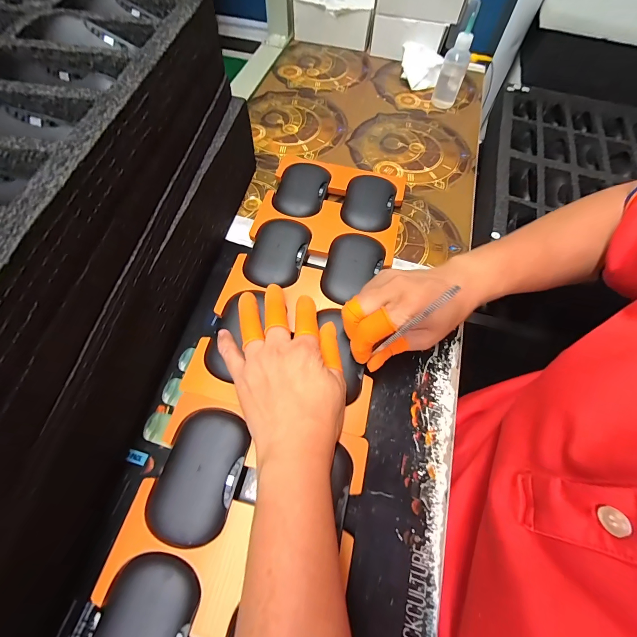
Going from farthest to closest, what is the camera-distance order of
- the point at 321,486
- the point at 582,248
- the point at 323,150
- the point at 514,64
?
the point at 514,64, the point at 323,150, the point at 582,248, the point at 321,486

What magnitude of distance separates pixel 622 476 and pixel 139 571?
275 mm

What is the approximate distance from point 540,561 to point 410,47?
0.669 meters

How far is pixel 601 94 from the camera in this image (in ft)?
1.807

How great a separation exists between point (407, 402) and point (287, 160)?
31.3 centimetres

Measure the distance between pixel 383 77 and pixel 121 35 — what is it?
1.359ft

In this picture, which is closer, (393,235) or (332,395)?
(332,395)

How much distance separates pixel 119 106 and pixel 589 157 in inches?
25.35

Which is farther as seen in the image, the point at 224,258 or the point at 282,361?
the point at 224,258

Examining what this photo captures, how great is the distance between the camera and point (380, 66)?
52.9cm

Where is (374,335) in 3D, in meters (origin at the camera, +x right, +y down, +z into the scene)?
(0.042, 0.012, 0.231)

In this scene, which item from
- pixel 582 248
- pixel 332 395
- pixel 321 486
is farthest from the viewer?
pixel 582 248

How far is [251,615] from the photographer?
15.1cm

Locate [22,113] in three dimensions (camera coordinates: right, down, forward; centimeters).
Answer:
(-18.7, -13.0, 19.5)

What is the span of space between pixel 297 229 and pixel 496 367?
0.374 metres

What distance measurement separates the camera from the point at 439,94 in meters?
0.476

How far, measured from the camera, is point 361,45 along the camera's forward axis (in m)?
0.541

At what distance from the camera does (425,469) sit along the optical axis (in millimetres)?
246

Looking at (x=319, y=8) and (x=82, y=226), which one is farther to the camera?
(x=319, y=8)

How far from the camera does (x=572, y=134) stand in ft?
1.654

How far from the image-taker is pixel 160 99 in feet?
0.695

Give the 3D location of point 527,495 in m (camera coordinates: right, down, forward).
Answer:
(0.120, 0.102, 0.177)

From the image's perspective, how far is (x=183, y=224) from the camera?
0.828 feet
